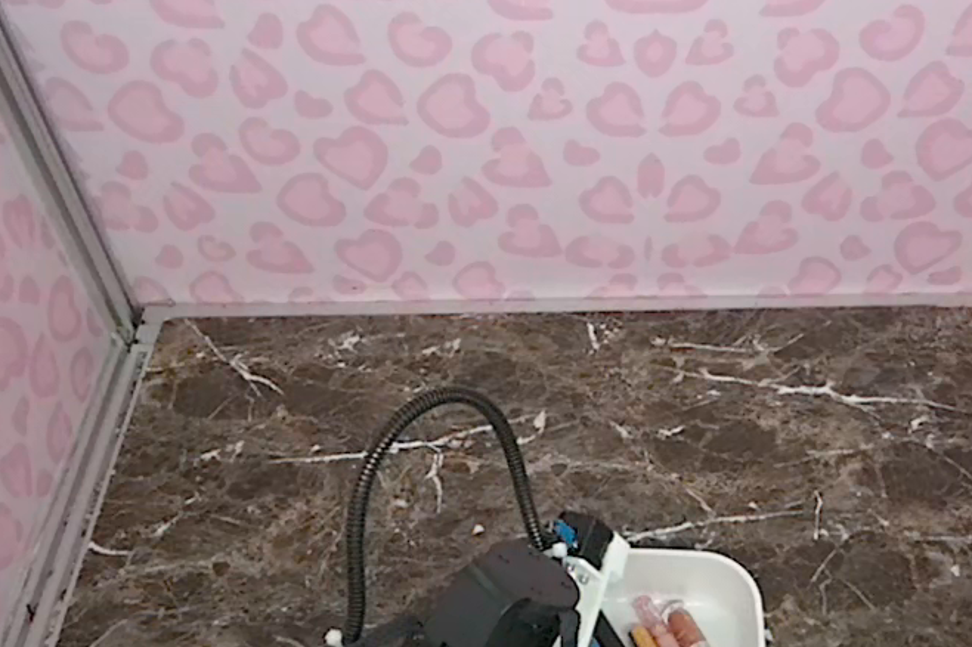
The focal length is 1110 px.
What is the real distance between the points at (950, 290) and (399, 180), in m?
0.63
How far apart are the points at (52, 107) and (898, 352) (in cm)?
89.8
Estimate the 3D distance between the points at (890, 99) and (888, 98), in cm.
0.5
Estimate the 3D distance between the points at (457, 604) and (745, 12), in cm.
66.7
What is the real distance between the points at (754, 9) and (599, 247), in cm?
31.6
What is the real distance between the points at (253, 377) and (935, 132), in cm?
75.3
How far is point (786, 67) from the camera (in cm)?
105.9
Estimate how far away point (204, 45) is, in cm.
103.7
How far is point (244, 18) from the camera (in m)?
1.01
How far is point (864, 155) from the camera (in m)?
1.13
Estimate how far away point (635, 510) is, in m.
1.07
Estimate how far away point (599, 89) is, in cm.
107.3
